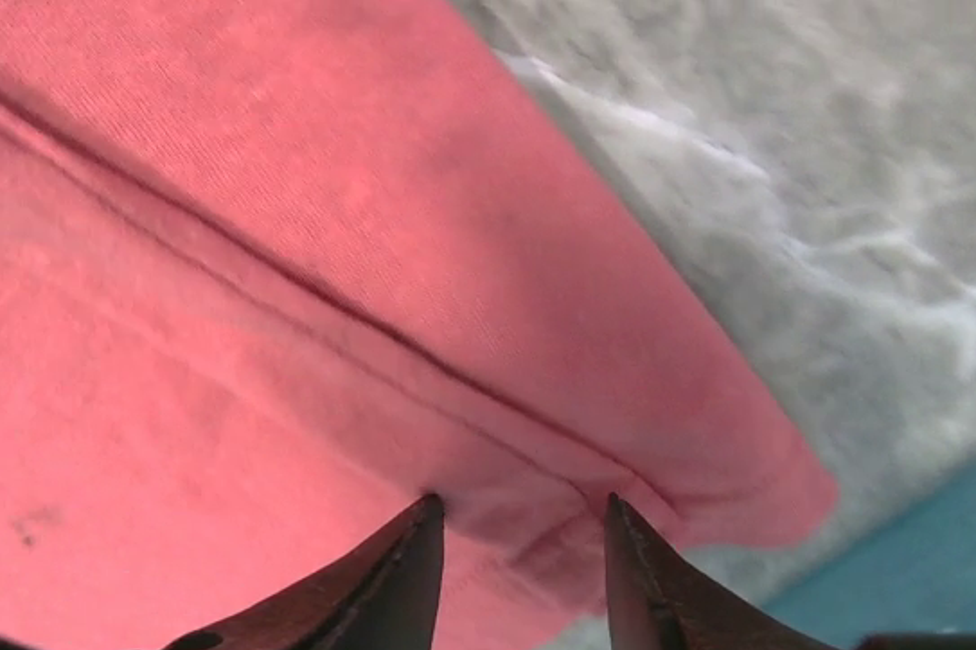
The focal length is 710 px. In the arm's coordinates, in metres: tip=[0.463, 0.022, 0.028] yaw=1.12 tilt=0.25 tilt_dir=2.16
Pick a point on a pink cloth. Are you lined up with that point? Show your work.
Pink cloth: pixel (293, 277)
Spot straight below the gripper: (518, 493)
Offset right in the image ≈ -0.036 m
Offset up in the image ≈ 0.052 m
Image right, in the arm's axes = (cos(yaw), sin(yaw)) = (cos(1.12), sin(1.12)) = (0.436, 0.900)
Image up, in the arm's axes = (-sin(yaw), cos(yaw)) = (-0.900, 0.436)
Move = offset right * image right + offset up * image up = -0.036 * (0.436, 0.900) + 0.052 * (-0.900, 0.436) = (-0.062, -0.010) m
Goal = tip + move = (0.463, 0.022) + (-0.062, -0.010) = (0.401, 0.012) m
Length of the move = sqrt((-0.062)^2 + (-0.010)^2) = 0.063 m
Lined up (within 0.02 m)? 0.063 >= 0.02, so no
